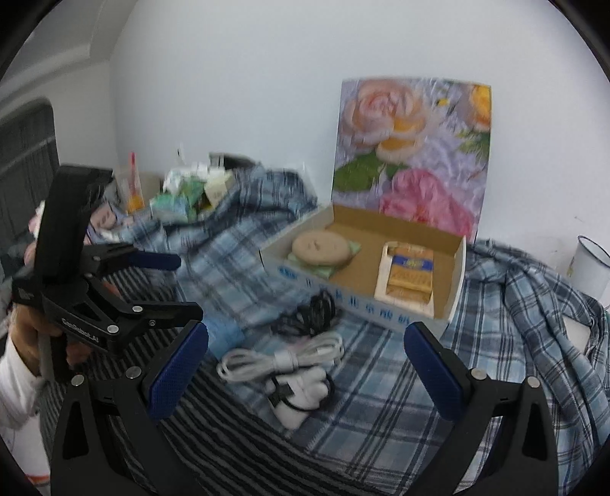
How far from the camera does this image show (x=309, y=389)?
149mm

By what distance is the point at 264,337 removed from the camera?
0.224 meters

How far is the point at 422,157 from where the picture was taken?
1.082 feet

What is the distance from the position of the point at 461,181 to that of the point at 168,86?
3.921 feet

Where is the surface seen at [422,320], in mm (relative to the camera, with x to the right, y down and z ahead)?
(107, 60, 188)

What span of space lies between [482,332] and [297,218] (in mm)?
347

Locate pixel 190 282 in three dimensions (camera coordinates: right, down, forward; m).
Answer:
(-0.160, 0.039, 0.300)

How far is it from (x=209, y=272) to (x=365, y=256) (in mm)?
226

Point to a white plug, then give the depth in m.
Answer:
[300, 397], 0.147 m

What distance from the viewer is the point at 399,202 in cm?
37.7

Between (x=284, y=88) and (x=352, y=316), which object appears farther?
(x=284, y=88)

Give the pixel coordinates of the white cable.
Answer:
[282, 359]

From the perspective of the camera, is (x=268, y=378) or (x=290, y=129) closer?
(x=268, y=378)

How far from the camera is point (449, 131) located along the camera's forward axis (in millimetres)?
287

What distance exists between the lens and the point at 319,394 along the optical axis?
0.146 metres

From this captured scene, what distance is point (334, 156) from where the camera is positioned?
474 millimetres

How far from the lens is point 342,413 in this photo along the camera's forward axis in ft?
0.495

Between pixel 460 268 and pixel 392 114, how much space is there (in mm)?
286

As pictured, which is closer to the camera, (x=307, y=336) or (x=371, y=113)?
(x=307, y=336)
